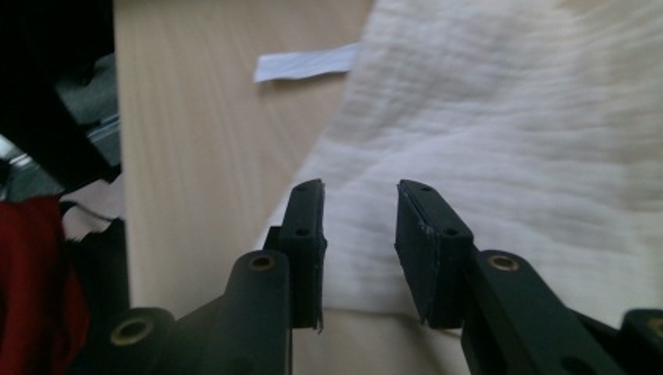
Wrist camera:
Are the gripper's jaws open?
Yes, there's a gap between them.
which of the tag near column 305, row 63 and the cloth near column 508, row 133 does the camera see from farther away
the tag
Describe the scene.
A dark two-fingered gripper is held open over a light wood-look table. A wrinkled, off-white cloth lies on the table, with a pale strip sticking out from its left edge. Something red and some dark shapes are visible beyond the table on the left.
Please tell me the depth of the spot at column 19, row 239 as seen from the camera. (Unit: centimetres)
~22.7 cm
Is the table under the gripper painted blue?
No, it's light wood-coloured.
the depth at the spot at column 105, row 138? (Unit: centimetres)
~127.1 cm
